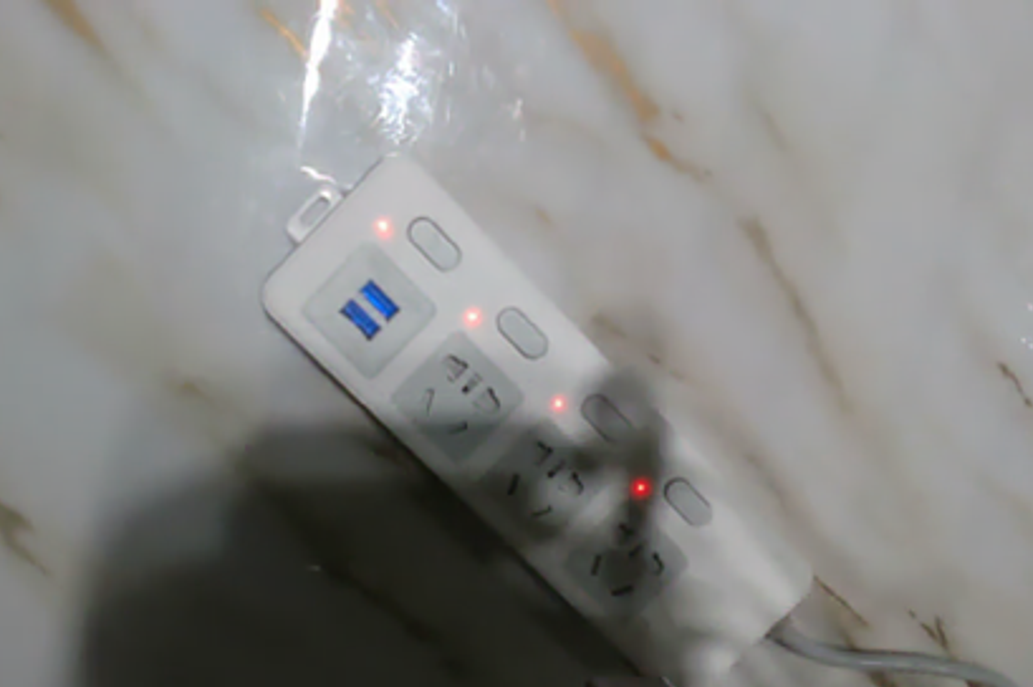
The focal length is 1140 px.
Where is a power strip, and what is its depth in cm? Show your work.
Pixel: (402, 299)
Opposite edges: (306, 203), (751, 644)
Span in pixels = √((751 - 306)² + (644 - 203)²) = 627 px
Actual span ≈ 22.4 cm
Distance = focal length × actual span / span in pixels = 1140 × 22.4 / 627 = 40.7 cm
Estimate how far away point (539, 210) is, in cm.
40.7
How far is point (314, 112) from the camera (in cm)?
39.4
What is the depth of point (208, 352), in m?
0.406
